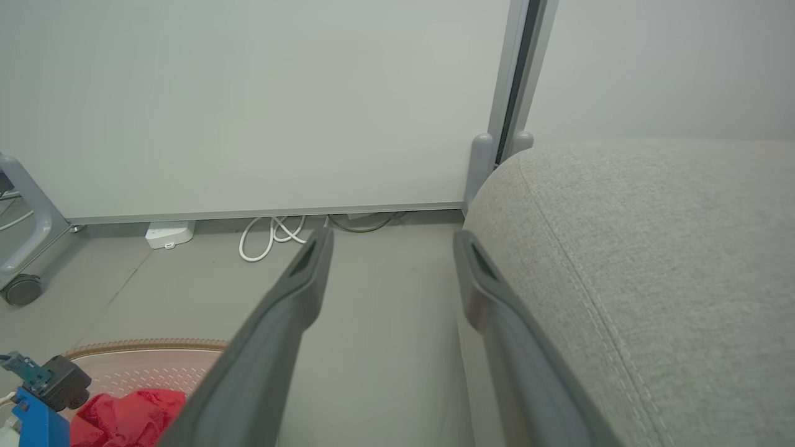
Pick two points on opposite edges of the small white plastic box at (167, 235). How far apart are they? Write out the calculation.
True span ≈ 10.2 cm
Edge pixels: (145, 236), (192, 234)
Apparent span = √((192 − 145)² + (236 − 234)²) = 47 px
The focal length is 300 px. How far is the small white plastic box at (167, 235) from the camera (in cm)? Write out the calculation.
Distance from the camera = focal length × true span ÷ apparent span = 300 × 10.2 ÷ 47 = 65.1 cm
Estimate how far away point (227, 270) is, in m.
0.643
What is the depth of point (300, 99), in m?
0.522
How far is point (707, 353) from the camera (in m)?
0.136
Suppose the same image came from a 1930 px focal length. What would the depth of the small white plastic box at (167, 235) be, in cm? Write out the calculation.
Distance from the camera = focal length × true span ÷ apparent span = 1930 × 10.2 ÷ 47 = 418.9 cm
